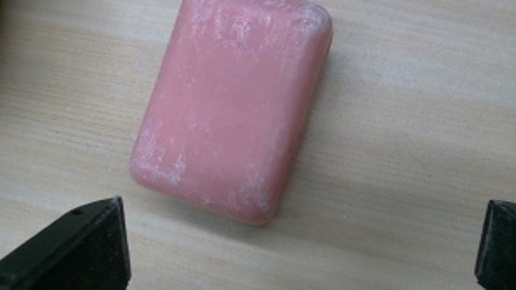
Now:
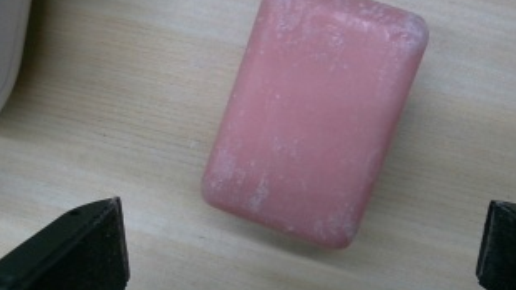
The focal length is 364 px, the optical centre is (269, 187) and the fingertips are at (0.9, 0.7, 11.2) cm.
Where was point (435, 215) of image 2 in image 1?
[360, 196]
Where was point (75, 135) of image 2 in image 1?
[31, 133]
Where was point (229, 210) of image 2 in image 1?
[154, 187]
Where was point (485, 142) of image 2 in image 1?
[404, 125]
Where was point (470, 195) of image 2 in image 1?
[394, 176]
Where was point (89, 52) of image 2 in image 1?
[46, 58]
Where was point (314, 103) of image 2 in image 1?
[225, 84]
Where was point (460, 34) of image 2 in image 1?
[374, 28]
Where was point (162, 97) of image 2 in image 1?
[110, 96]
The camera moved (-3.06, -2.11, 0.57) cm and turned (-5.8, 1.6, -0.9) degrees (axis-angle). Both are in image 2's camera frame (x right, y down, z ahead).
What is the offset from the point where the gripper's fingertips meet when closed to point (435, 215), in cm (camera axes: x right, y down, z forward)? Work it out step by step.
Match in image 1: (360, 196)
Lens distortion: small
With the camera's turn undone = (360, 196) rotated by (5.8, -1.6, 0.9) degrees = (350, 161)
Parallax in x = 350 - 435 = -85 px
Pixels from centre = 350 - 269 = 81 px
Depth = (focal length * move right - pixels from centre * move ahead) / parallax = (364 * (-3.06) - 81 * 0.57) / (-85) = (-1113.84 - 46.17) / (-85) = -1160.01 / (-85) = 13.6 cm
Right of the camera = (x - centre x) * depth / focal length = (435 - 269) * 13.6 / 364 = 6.2 cm
Down from the camera = (y - centre y) * depth / focal length = (215 - 187) * 13.6 / 364 = 1.0 cm
Offset = (right, down, depth) - fingertips = (6.2, 1.0, 13.6) - (0.9, 0.7, 11.2) = (5.3, 0.3, 2.4) cm
Would the fingertips close on that exact spot? no
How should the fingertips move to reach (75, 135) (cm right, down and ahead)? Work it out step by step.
Match in image 1: (31, 133)
Lens distortion: small
With the camera's turn undone = (31, 133) rotated by (5.8, -1.6, 0.9) degrees = (12, 89)
Parallax in x = 12 - 75 = -63 px
Pixels from centre = 12 - 269 = -257 px
Depth = (focal length * move right - pixels from centre * move ahead) / parallax = (364 * (-3.06) - (-257) * 0.57) / (-63) = (-1113.84 - (-146.49)) / (-63) = -967.35 / (-63) = 15.4 cm
Right of the camera = (x - centre x) * depth / focal length = (75 - 269) * 15.4 / 364 = -8.2 cm
Down from the camera = (y - centre y) * depth / focal length = (135 - 187) * 15.4 / 364 = -2.2 cm
Offset = (right, down, depth) - fingertips = (-8.2, -2.2, 15.4) - (0.9, 0.7, 11.2) = (-9.1, -2.9, 4.2) cm
Would the fingertips close on that exact spot? no
